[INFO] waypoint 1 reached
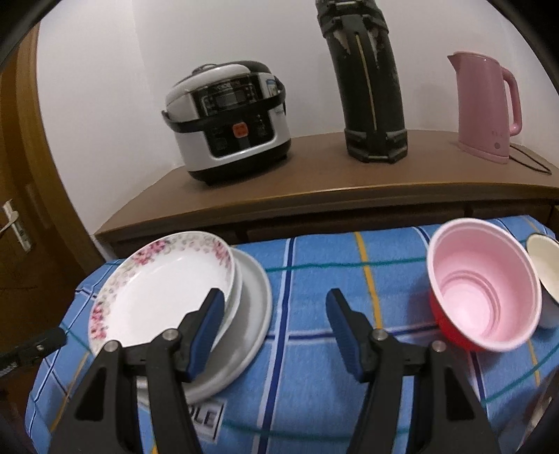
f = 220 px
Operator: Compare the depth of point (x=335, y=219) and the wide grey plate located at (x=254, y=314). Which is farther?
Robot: point (x=335, y=219)
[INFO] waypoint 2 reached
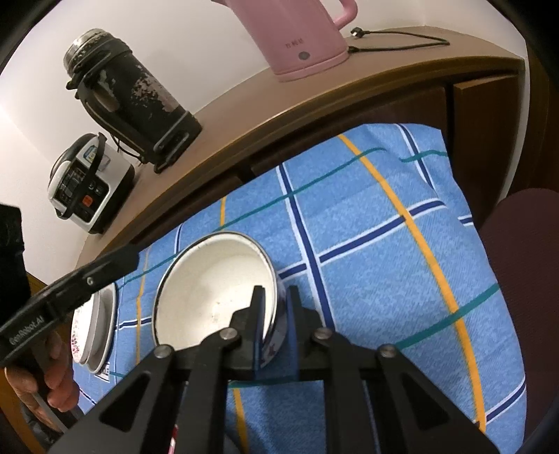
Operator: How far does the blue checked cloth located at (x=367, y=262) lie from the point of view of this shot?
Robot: 13.6 cm
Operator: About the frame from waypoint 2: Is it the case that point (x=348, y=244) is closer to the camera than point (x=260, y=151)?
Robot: yes
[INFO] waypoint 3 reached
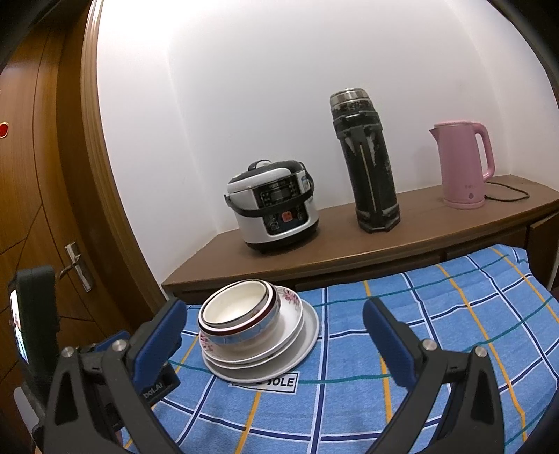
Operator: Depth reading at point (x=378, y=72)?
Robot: 53.2 cm
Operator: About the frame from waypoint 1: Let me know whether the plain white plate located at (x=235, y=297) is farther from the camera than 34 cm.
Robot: no
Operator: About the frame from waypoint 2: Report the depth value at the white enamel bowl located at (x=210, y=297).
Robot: 16.2 cm
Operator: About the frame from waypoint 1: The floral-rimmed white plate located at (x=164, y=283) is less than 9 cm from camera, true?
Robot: no
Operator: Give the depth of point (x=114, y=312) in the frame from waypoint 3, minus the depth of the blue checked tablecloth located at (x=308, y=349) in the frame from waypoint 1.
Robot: 38.8 cm
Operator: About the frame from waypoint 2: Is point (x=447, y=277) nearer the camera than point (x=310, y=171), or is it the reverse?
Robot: point (x=447, y=277)
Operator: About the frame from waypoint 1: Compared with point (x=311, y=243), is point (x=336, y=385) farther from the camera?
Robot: no
